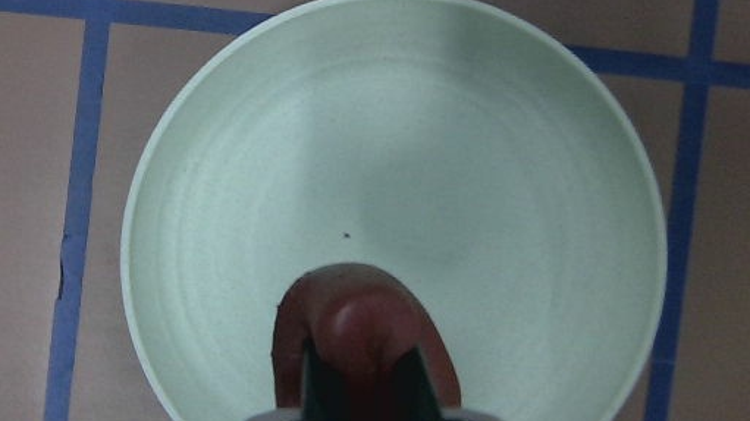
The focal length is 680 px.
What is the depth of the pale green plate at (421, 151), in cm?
24.6
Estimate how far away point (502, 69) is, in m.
0.26
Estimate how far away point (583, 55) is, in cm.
27.0
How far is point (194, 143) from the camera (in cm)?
25.8
